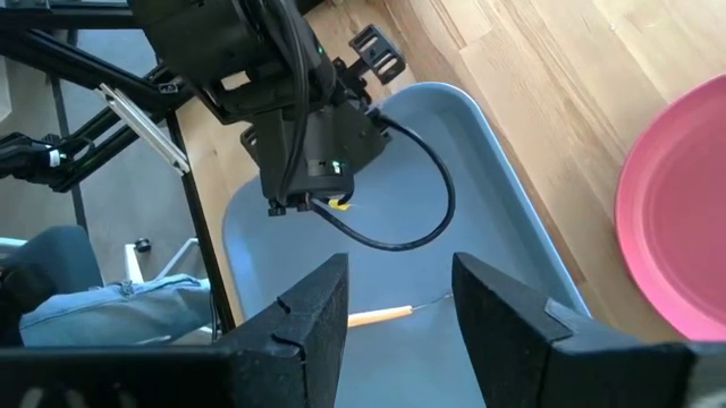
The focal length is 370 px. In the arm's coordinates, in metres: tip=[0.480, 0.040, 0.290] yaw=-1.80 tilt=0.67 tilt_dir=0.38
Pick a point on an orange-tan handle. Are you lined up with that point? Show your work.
Orange-tan handle: at (366, 317)
Spot straight below the gripper: (499, 270)
Error right in the picture ≈ -0.144 m
Error up in the picture ≈ -0.054 m
Picture right, in the arm's axes = (cos(yaw), sin(yaw)) = (cos(-1.80), sin(-1.80)) = (-0.227, -0.974)
Picture up, in the arm's axes = (-sin(yaw), cos(yaw)) = (0.974, -0.227)
Move = error right * picture right + error up * picture up = -0.144 * (-0.227, -0.974) + (-0.054) * (0.974, -0.227) = (-0.020, 0.153) m
Target = tip + move = (0.480, 0.040) + (-0.020, 0.153) = (0.460, 0.193) m
Distance to move = sqrt((-0.020)^2 + 0.153^2) = 0.154 m
Lined up (within 0.02 m)? 0.154 >= 0.02, so no
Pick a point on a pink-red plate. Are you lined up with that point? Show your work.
Pink-red plate: at (672, 188)
Spot straight below the gripper: (499, 270)
Error right in the picture ≈ 0.150 m
Error up in the picture ≈ 0.071 m
Picture right, in the arm's axes = (cos(yaw), sin(yaw)) = (cos(-1.80), sin(-1.80)) = (-0.227, -0.974)
Picture up, in the arm's axes = (-sin(yaw), cos(yaw)) = (0.974, -0.227)
Move = error right * picture right + error up * picture up = 0.150 * (-0.227, -0.974) + 0.071 * (0.974, -0.227) = (0.035, -0.162) m
Target = tip + move = (0.480, 0.040) + (0.035, -0.162) = (0.515, -0.122) m
Distance to move = sqrt(0.035^2 + (-0.162)^2) = 0.166 m
Lined up (within 0.02 m)? 0.166 >= 0.02, so no
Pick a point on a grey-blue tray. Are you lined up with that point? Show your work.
Grey-blue tray: at (406, 366)
Spot straight below the gripper: (499, 270)
Error right in the picture ≈ -0.099 m
Error up in the picture ≈ -0.102 m
Picture right, in the arm's axes = (cos(yaw), sin(yaw)) = (cos(-1.80), sin(-1.80)) = (-0.227, -0.974)
Picture up, in the arm's axes = (-sin(yaw), cos(yaw)) = (0.974, -0.227)
Move = error right * picture right + error up * picture up = -0.099 * (-0.227, -0.974) + (-0.102) * (0.974, -0.227) = (-0.077, 0.120) m
Target = tip + move = (0.480, 0.040) + (-0.077, 0.120) = (0.403, 0.160) m
Distance to move = sqrt((-0.077)^2 + 0.120^2) = 0.143 m
Lined up (within 0.02 m)? 0.143 >= 0.02, so no
